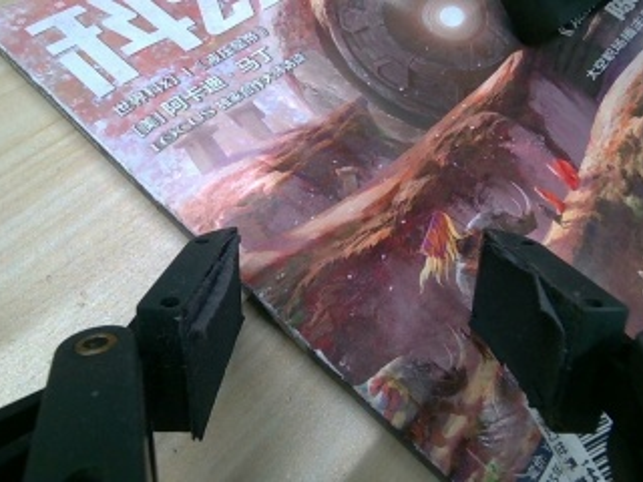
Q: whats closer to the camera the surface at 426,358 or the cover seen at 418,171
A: The surface at 426,358
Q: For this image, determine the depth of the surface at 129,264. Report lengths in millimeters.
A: Approximately 112 mm
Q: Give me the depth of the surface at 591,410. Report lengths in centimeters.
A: Approximately 7.0 cm
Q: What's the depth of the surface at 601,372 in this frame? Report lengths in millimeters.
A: Approximately 68 mm
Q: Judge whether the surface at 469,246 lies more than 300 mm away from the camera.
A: No
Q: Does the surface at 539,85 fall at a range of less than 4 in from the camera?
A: No
